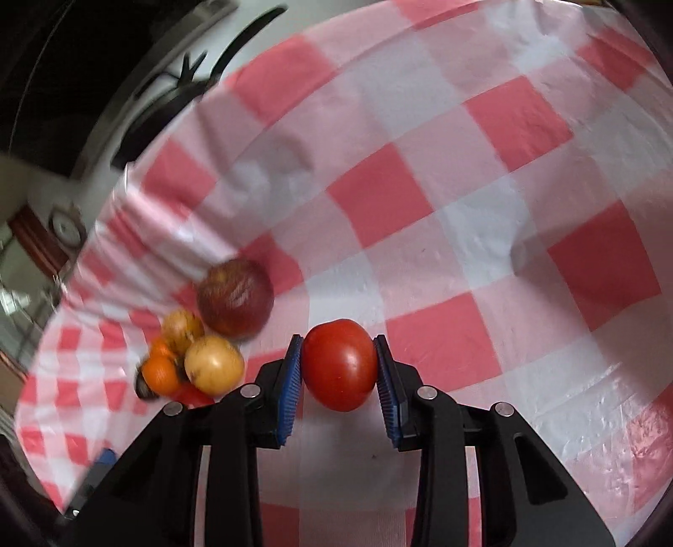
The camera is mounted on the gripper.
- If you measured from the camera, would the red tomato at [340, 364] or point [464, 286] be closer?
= red tomato at [340, 364]
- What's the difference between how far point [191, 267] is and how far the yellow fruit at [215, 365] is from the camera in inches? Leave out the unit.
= 2.4
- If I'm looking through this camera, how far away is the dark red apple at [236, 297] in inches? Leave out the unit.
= 7.0
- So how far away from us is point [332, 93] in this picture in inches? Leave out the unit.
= 5.0
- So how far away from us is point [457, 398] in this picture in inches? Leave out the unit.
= 4.2
